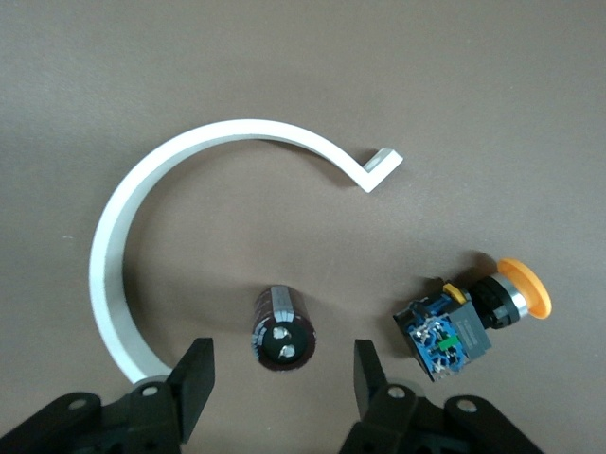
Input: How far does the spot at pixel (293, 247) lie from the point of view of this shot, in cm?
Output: 21.0
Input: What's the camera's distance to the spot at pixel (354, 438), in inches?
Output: 3.4
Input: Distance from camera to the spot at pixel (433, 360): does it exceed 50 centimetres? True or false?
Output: false
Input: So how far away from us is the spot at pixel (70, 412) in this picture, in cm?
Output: 10.1
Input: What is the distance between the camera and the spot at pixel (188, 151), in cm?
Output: 18.2
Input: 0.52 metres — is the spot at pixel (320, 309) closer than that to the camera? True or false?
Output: true
